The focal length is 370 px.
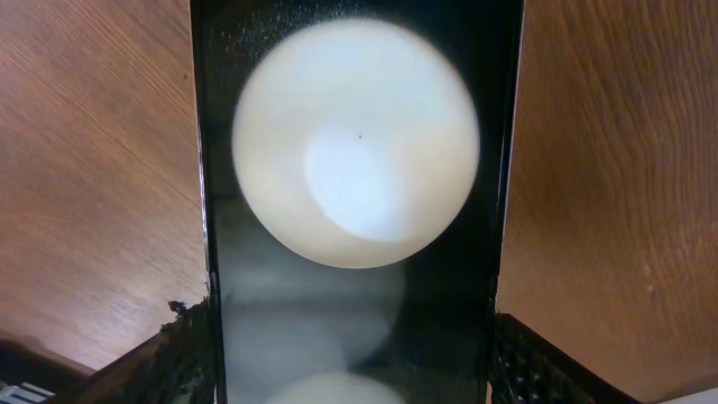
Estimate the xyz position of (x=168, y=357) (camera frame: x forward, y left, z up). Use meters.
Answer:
(0.072, 0.038, -0.031)

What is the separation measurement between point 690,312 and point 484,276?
37.3 centimetres

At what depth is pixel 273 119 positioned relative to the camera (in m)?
0.08

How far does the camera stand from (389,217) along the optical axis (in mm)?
82

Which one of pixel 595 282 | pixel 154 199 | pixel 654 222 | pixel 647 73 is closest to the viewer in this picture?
pixel 647 73

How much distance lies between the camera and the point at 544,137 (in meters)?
0.22

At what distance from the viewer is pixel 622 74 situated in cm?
20.0

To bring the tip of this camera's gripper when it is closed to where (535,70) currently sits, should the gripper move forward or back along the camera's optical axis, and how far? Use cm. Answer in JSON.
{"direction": "forward", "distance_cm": 10.1}

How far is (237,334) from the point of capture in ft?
0.29

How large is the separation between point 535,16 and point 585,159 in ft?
0.33

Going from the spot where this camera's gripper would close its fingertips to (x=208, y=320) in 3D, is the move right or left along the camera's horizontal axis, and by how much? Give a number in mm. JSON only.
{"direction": "left", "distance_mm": 36}

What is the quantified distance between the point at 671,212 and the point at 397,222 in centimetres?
27.8

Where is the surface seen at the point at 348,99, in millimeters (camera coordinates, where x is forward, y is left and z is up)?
(78, 2, 22)

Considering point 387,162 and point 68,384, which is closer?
point 387,162

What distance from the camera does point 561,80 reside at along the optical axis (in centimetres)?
20.0

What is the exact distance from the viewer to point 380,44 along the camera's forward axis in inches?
3.00

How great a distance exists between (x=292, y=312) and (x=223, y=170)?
0.123 feet

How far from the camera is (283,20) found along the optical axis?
7.6 cm

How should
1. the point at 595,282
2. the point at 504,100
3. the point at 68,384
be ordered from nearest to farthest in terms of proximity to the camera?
the point at 504,100, the point at 595,282, the point at 68,384

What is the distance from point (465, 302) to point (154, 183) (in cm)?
21.4

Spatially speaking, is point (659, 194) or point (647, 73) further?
point (659, 194)

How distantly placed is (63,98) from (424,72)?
21.3 cm

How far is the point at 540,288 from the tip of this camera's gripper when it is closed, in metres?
0.26

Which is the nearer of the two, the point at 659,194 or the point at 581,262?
the point at 659,194

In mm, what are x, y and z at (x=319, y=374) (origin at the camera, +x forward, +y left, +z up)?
(92, 10, -43)

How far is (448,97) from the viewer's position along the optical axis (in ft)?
0.26

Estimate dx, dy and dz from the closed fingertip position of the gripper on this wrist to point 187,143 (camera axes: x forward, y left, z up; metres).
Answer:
(0.119, 0.100, 0.069)
